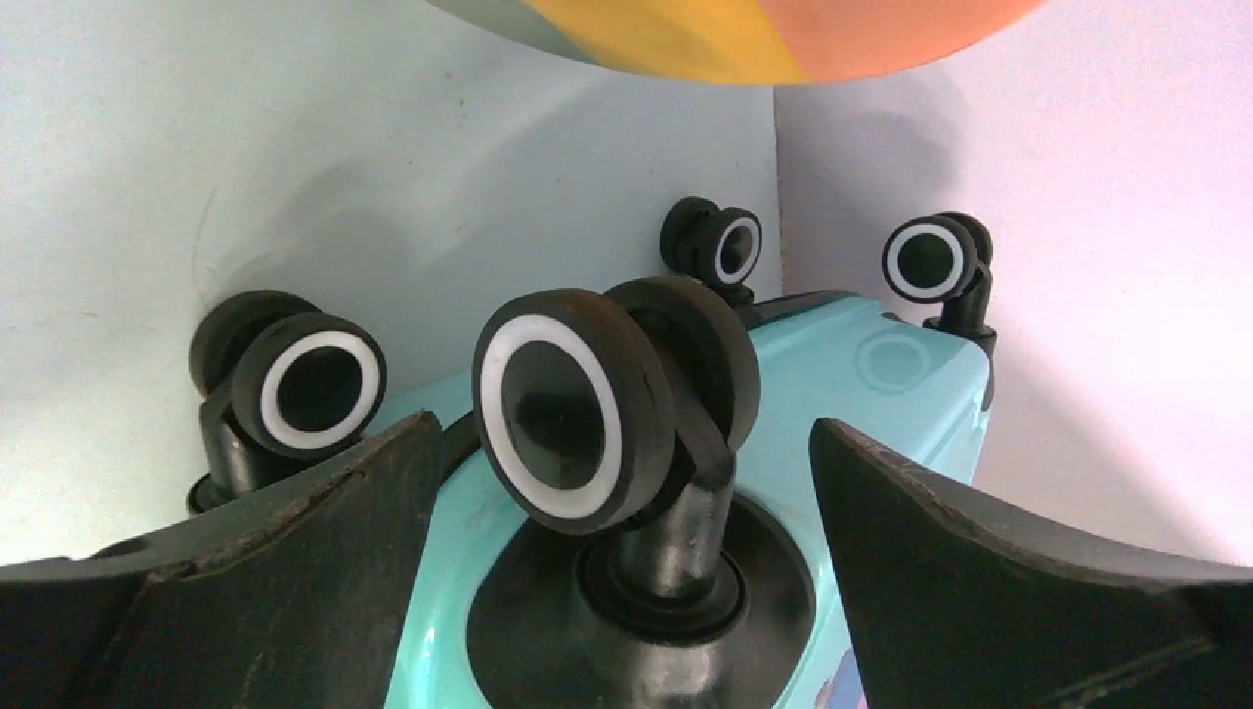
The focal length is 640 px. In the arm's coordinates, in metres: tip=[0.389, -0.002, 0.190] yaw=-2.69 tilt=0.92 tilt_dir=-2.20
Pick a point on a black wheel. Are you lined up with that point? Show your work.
Black wheel: at (250, 310)
Where the gripper would land if lowered straight down: (620, 431)
Gap right in the image ≈ -0.019 m
Gap up in the image ≈ -0.012 m, ignoring height (the point only appears above the landing spot because of the viewpoint)
Image right, in the arm's axes = (cos(yaw), sin(yaw)) = (cos(-2.69), sin(-2.69)) = (-0.900, -0.436)
Image up, in the arm's axes = (-sin(yaw), cos(yaw)) = (0.436, -0.900)
Move = gap right * image right + gap up * image up = -0.019 * (-0.900, -0.436) + (-0.012) * (0.436, -0.900) = (0.012, 0.019) m
New position = tip + move = (0.389, -0.002) + (0.012, 0.019) = (0.401, 0.017) m
Distance to move = sqrt(0.012^2 + 0.019^2) = 0.022 m
Lined up (within 0.02 m)? 0.022 >= 0.02, so no
